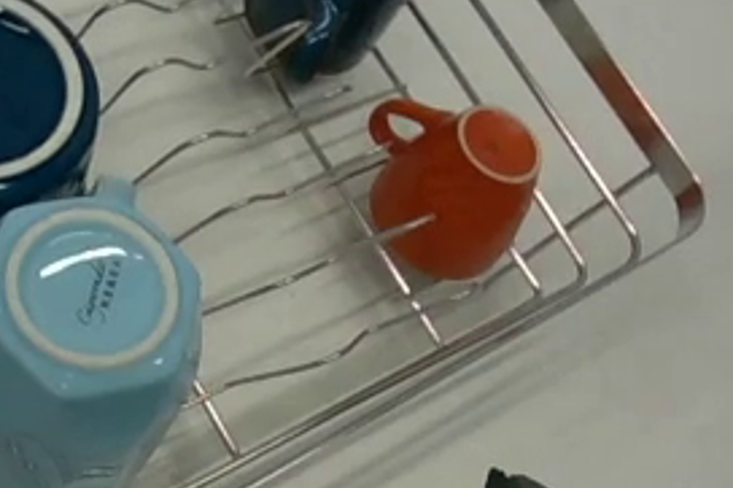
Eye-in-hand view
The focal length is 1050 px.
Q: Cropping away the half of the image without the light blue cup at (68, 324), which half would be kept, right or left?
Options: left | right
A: left
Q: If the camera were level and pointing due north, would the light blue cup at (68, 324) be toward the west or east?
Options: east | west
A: west
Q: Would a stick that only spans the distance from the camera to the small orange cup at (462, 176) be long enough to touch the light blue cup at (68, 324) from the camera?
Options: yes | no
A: yes
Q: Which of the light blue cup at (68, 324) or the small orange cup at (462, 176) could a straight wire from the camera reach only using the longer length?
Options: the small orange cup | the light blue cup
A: the small orange cup
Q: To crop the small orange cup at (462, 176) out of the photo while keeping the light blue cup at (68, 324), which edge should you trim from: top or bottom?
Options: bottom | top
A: top
